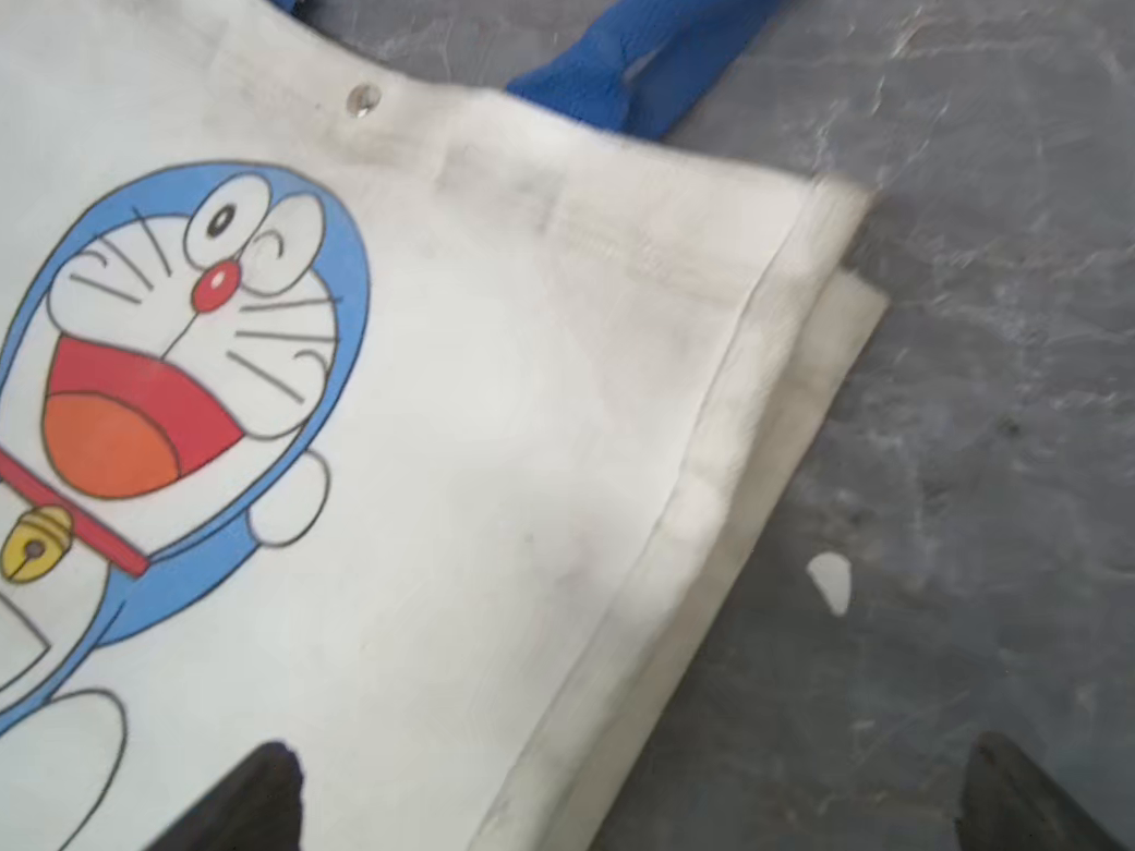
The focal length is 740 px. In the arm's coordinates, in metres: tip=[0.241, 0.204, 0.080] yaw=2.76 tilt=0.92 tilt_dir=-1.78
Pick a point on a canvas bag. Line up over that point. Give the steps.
Canvas bag: pixel (388, 542)
Spot straight below the gripper: (692, 772)
Gap right in the image ~ -0.067 m
Gap up in the image ~ 0.044 m
Image right, in the arm's axes = (cos(yaw), sin(yaw)) = (cos(2.76), sin(2.76)) = (-0.928, 0.372)
Image up, in the arm's axes = (-sin(yaw), cos(yaw)) = (-0.372, -0.928)
Move = gap right * image right + gap up * image up = -0.067 * (-0.928, 0.372) + 0.044 * (-0.372, -0.928) = (0.046, -0.066) m
Goal = tip + move = (0.241, 0.204) + (0.046, -0.066) = (0.287, 0.138) m
Length of the move = sqrt(0.046**2 + (-0.066)**2) = 0.080 m
Lined up before the move (within 0.02 m)? 0.080 >= 0.02, so no
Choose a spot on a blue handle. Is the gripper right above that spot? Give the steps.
Blue handle: pixel (642, 65)
Spot straight below the gripper: (692, 772)
Gap right in the image ~ -0.005 m
Gap up in the image ~ 0.161 m
Image right, in the arm's axes = (cos(yaw), sin(yaw)) = (cos(2.76), sin(2.76)) = (-0.928, 0.372)
Image up, in the arm's axes = (-sin(yaw), cos(yaw)) = (-0.372, -0.928)
Move = gap right * image right + gap up * image up = -0.005 * (-0.928, 0.372) + 0.161 * (-0.372, -0.928) = (-0.055, -0.151) m
Goal = tip + move = (0.241, 0.204) + (-0.055, -0.151) = (0.186, 0.053) m
Length of the move = sqrt((-0.055)**2 + (-0.151)**2) = 0.161 m
Lined up (within 0.02 m)? 0.161 >= 0.02, so no
